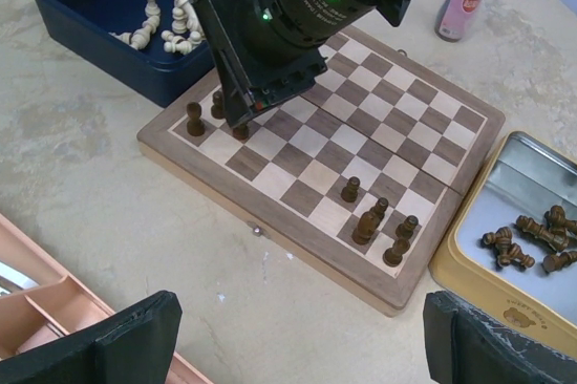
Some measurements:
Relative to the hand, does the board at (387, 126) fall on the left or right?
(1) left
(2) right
2
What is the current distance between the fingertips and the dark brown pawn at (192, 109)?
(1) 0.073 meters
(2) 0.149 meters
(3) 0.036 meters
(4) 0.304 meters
4
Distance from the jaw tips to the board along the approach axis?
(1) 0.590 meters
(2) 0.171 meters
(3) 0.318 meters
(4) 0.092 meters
3
